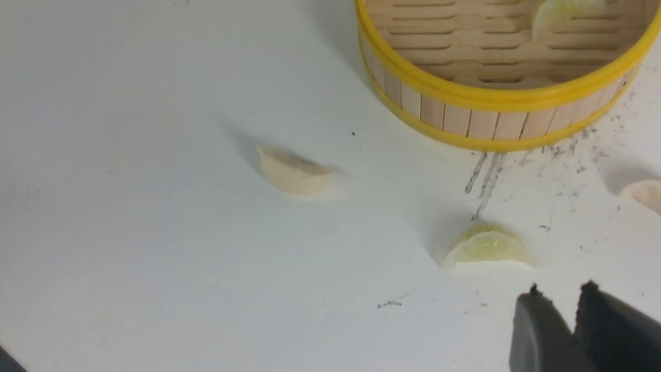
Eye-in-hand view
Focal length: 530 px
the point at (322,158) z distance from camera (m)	0.428
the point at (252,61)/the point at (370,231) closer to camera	point at (370,231)
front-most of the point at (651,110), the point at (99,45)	point at (651,110)
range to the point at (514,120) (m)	0.365
